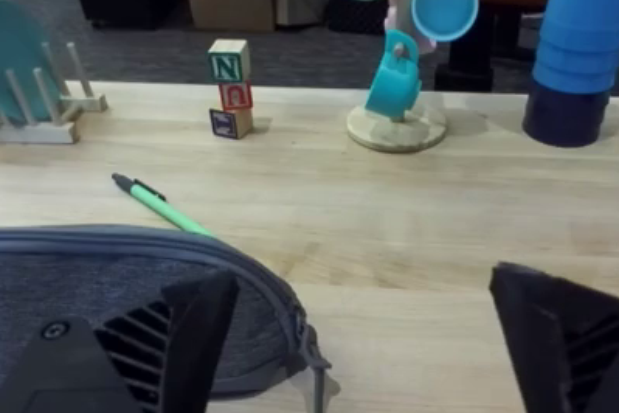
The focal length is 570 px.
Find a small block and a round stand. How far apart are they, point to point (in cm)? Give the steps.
Small block: at (231, 50), depth ≈ 50.8 cm
Round stand: at (404, 137), depth ≈ 54.4 cm
Offset in the image plane ≈ 17.2 cm
Depth offset = 54.4 − 50.8 = 3.6 cm
Total distance = √(offset in the image plane² + depth offset²) = √(17.2² + 3.6²) = 17.6 cm
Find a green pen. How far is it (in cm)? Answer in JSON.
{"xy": [138, 190], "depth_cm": 48.1}
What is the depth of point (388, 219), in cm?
46.2
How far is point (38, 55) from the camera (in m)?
0.570
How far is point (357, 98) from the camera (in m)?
0.626
